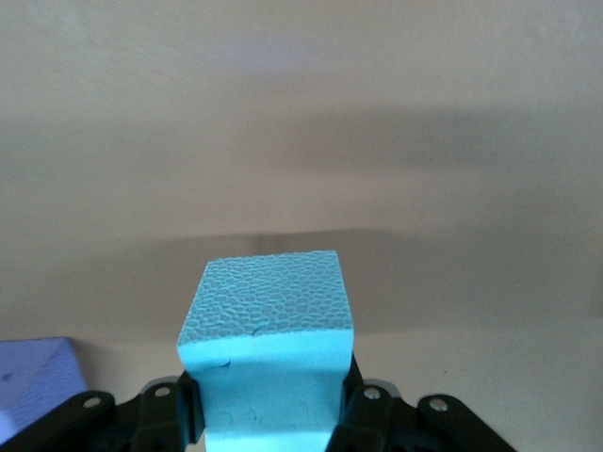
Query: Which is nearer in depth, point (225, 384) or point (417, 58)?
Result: Point (225, 384)
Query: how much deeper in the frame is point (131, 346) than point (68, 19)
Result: 7.4 cm
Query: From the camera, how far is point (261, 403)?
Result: 12.5 cm
